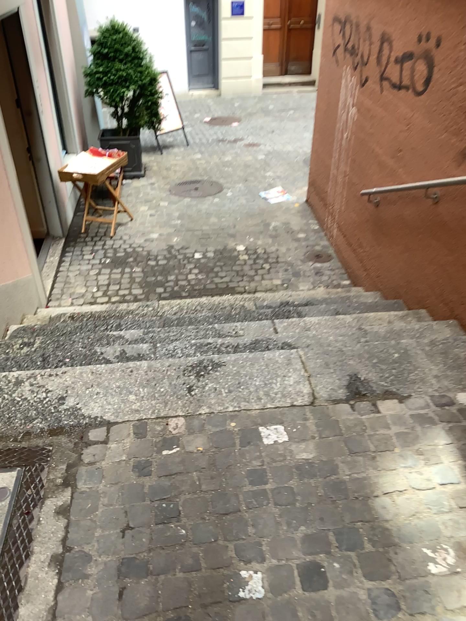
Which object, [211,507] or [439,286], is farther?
[439,286]

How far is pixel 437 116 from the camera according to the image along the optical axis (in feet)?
10.1

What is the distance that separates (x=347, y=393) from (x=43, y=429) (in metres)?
1.30

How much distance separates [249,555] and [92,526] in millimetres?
539

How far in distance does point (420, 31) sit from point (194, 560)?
325cm

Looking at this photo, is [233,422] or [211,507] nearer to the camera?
[211,507]

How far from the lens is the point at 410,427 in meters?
2.11

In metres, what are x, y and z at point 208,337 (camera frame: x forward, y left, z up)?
(2.99, 0.13, -0.19)

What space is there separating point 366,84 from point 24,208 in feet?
9.72

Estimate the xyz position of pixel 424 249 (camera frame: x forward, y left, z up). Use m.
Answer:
(3.33, -1.25, 0.35)

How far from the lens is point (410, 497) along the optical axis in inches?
71.4

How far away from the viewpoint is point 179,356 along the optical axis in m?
2.63

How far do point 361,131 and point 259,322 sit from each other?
204cm

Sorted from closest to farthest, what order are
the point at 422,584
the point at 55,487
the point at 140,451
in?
the point at 422,584, the point at 55,487, the point at 140,451

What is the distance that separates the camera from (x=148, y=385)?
7.74 ft

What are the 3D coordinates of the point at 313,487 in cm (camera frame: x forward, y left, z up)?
(186, -29, -66)

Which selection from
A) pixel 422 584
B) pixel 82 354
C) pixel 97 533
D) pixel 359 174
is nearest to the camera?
pixel 422 584

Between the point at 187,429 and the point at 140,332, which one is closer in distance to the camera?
the point at 187,429

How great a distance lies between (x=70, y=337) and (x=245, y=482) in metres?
1.81

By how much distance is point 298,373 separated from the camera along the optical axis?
95.1 inches

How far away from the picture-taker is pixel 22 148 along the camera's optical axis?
4.24 meters

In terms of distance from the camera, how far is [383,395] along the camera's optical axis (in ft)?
7.50

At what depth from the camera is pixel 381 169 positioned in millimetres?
3961
